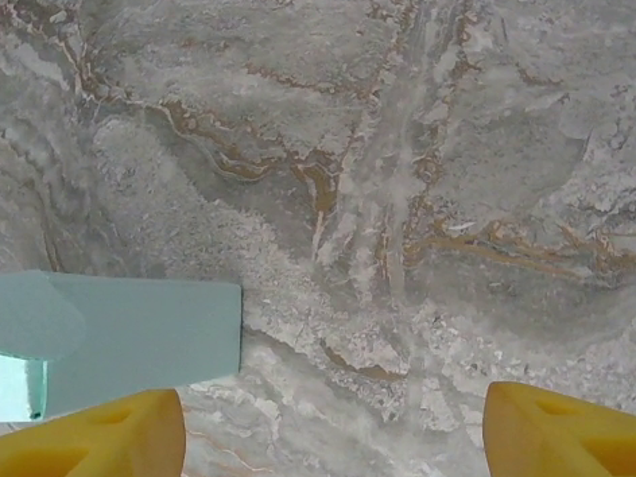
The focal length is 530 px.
**Question:** At what distance from the camera does the spot at x=524, y=146 appear? A rough figure will do.
**Answer:** 203 millimetres.

**Question:** So how far away from us is the spot at x=150, y=458 in this picture? A rough figure will do.
**Answer:** 82 millimetres.

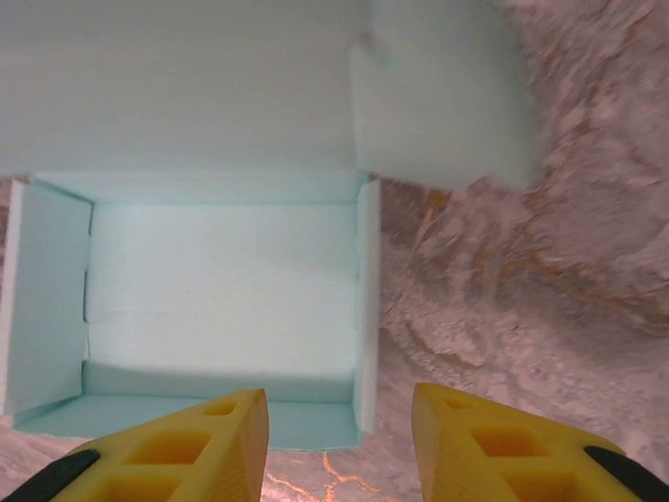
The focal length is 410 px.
**Question:** At what distance from the camera does the spot at x=388, y=359 appear? A rough figure will do.
**Answer:** 198 millimetres.

**Question:** So how far away from us is the spot at x=321, y=334 in this picture? A rough figure will do.
**Answer:** 200 millimetres.

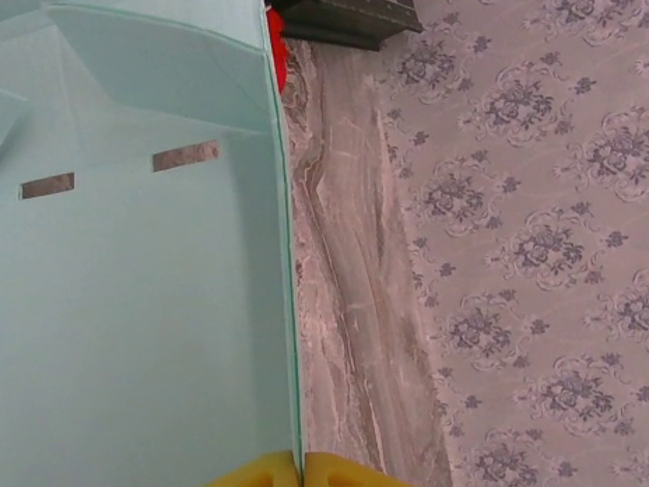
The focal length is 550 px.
**Question:** At what distance from the camera does the spot at x=548, y=87 appear? A rough figure will do.
**Answer:** 429 millimetres.

**Question:** So how far away from us is the spot at x=228, y=193 in this picture? A rough figure will do.
**Answer:** 135 millimetres.

